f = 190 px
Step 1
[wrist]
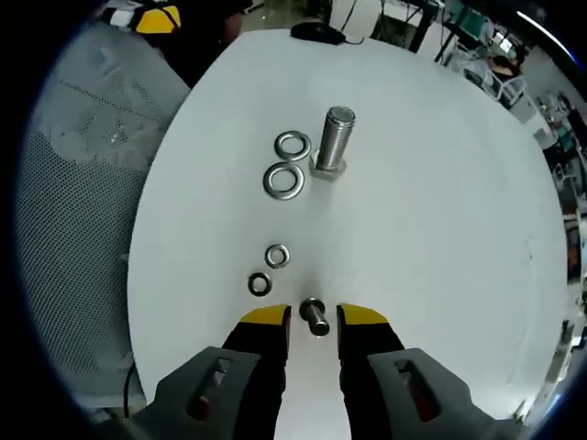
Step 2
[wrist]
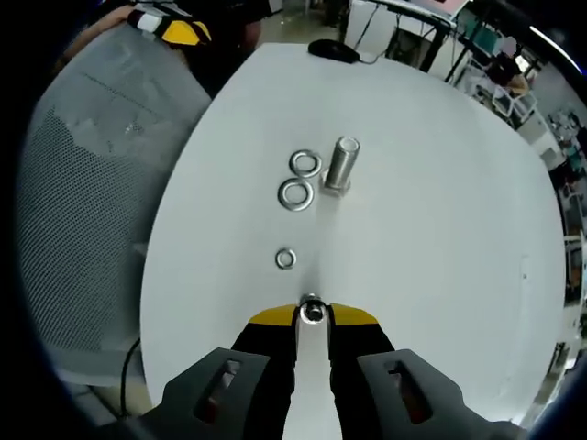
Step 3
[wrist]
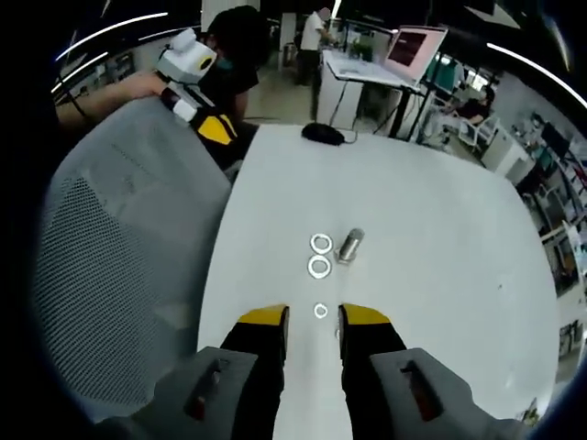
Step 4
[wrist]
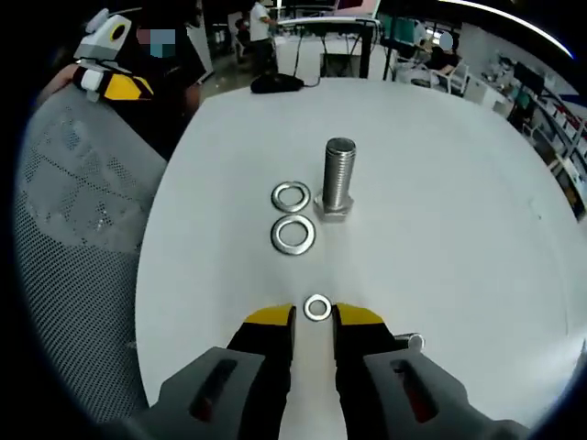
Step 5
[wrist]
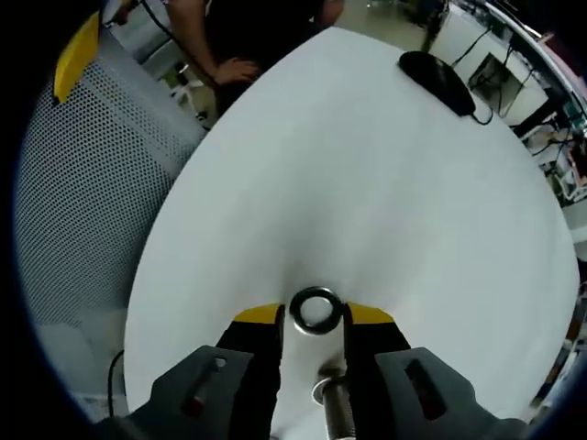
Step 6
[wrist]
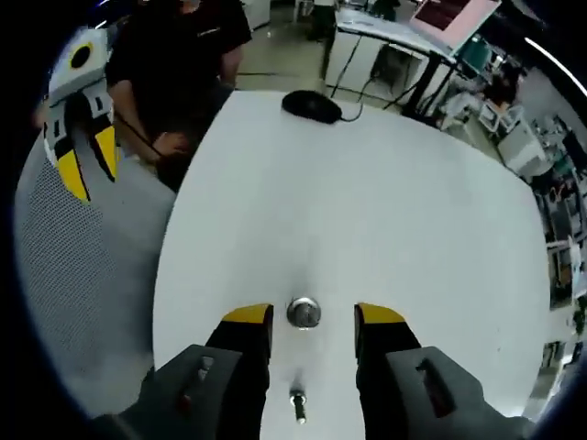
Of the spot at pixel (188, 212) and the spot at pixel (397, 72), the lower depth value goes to the spot at pixel (188, 212).
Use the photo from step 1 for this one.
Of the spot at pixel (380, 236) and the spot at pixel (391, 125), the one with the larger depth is the spot at pixel (391, 125).
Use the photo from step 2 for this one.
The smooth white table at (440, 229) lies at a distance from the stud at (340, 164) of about 15 centimeters.
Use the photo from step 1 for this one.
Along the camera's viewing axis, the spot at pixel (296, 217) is 16 centimeters out.
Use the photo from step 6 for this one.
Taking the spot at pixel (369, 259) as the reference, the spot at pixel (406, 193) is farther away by 5 centimeters.
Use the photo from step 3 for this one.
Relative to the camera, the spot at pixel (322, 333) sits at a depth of 22 centimeters.
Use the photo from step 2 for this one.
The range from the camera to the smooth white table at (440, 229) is 19 centimeters.
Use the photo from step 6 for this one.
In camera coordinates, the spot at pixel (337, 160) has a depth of 29 centimeters.
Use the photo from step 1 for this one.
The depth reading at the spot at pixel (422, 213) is 17 centimeters.
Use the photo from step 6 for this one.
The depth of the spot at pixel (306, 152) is 29 centimeters.
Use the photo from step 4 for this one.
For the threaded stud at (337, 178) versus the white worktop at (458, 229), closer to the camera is the threaded stud.
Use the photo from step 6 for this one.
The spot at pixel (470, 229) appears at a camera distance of 28 centimeters.
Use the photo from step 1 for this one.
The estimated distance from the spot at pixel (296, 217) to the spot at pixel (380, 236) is 8 centimeters.
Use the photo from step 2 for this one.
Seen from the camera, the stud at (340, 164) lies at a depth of 15 centimeters.
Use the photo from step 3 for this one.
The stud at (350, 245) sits 24 centimeters from the camera.
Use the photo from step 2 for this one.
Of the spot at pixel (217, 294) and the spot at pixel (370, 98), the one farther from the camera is the spot at pixel (370, 98).
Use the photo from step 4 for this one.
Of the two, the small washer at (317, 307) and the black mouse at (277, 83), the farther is the black mouse.
